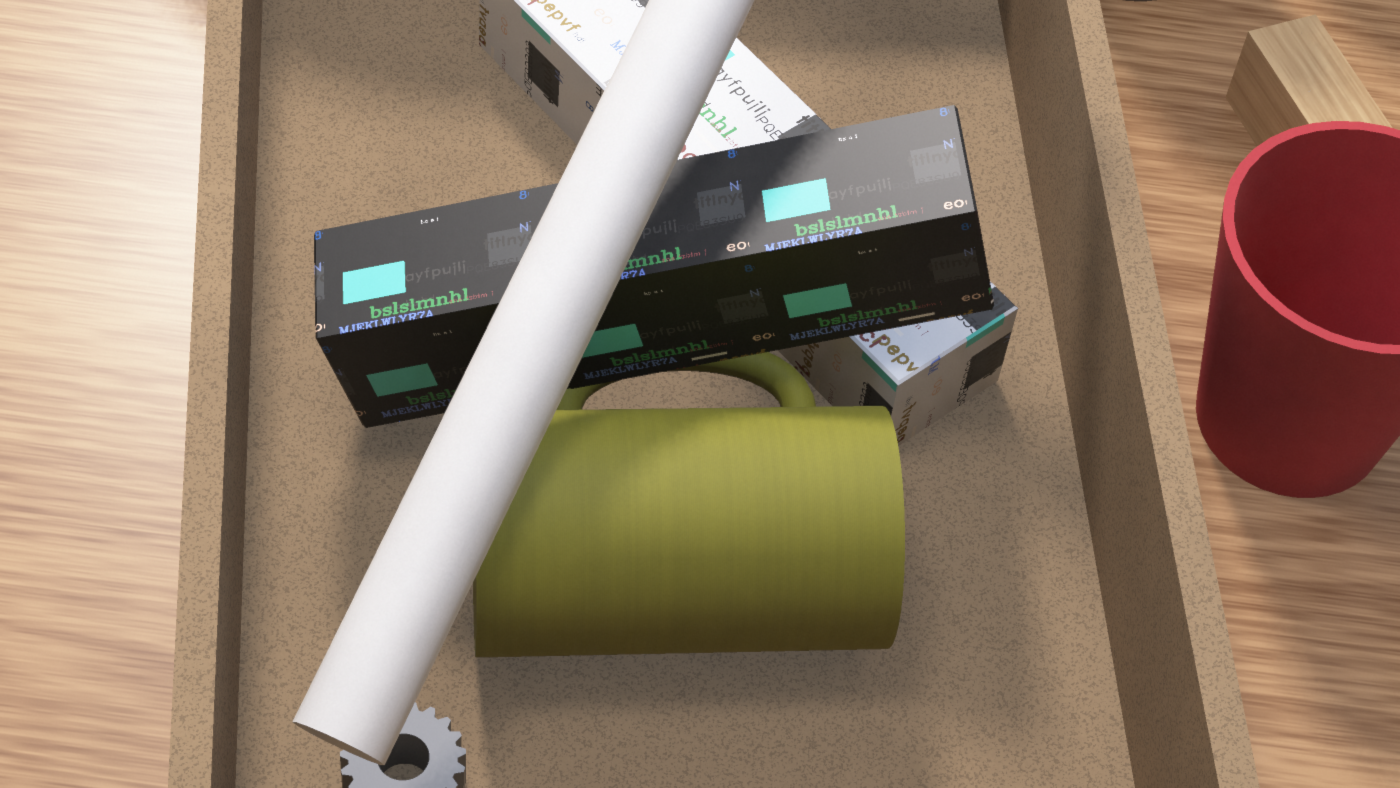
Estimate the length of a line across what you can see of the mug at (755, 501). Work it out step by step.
Physical size ~ 10.2 cm
Endpoints: (509, 507), (903, 499)
Size in the image = sqrt((903 - 509)**2 + (507 - 499)**2) = 394 px
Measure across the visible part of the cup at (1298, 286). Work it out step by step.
Physical size ~ 10.9 cm
Endpoints: (1298, 127), (1298, 497)
Size in the image = 497 - 127 = 370 px
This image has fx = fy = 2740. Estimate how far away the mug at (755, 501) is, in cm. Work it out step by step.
Depth = focal length * physical size / size in the image = 2740 * 10.2 / 394 = 70.9 cm
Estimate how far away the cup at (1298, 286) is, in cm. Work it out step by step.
Depth = focal length * physical size / size in the image = 2740 * 10.9 / 370 = 80.7 cm
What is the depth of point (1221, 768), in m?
0.663
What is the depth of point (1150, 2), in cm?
91.4
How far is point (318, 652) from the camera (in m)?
0.745
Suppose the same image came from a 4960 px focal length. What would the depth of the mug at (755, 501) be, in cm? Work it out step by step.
Depth = focal length * physical size / size in the image = 4960 * 10.2 / 394 = 128.4 cm
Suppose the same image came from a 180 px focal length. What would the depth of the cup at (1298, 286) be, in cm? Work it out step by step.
Depth = focal length * physical size / size in the image = 180 * 10.9 / 370 = 5.3 cm
